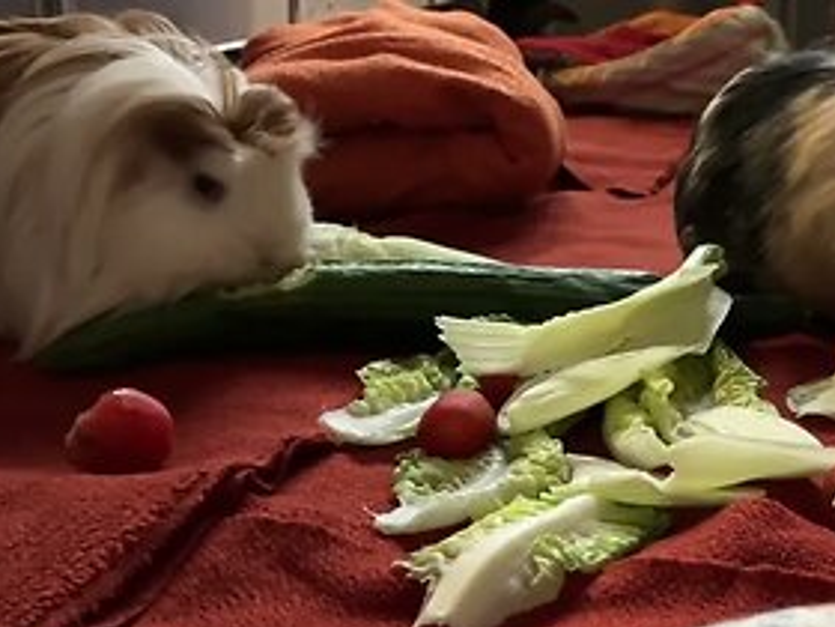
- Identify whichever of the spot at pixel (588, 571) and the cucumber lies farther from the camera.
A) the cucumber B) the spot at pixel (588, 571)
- A)
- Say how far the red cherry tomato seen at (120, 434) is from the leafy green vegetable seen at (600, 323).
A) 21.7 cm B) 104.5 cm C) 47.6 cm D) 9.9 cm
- A)
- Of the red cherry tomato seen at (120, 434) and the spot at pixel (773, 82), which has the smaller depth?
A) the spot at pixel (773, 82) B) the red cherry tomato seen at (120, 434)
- B)
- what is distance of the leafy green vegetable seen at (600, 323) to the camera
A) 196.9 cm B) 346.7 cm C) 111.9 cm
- C)
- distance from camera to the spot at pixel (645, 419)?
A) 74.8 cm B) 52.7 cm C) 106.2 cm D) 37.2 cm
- C)
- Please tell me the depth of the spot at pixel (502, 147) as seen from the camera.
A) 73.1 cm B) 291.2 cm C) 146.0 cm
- C)
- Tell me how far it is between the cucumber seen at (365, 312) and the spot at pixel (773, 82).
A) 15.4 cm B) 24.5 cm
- B)
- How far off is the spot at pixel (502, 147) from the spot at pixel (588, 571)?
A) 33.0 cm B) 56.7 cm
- B)
